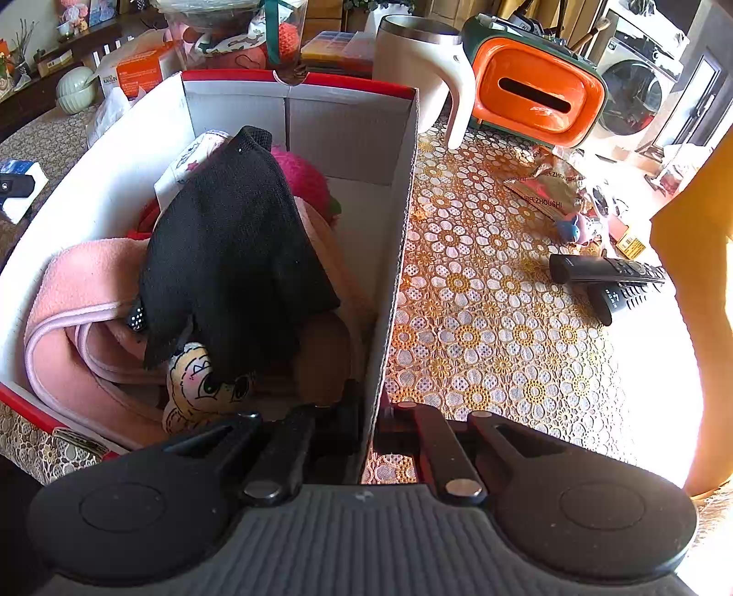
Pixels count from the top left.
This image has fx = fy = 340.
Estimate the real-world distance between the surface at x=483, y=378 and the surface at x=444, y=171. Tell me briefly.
The distance is about 217 millimeters.
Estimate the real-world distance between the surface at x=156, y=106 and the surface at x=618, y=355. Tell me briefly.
The distance is about 445 millimeters.
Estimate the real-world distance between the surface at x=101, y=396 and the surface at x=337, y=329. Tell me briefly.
The distance is about 143 millimeters.
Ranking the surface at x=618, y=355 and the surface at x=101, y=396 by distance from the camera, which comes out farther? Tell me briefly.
The surface at x=618, y=355, it's more distant.
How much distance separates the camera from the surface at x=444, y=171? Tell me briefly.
I'd say 330 millimeters.
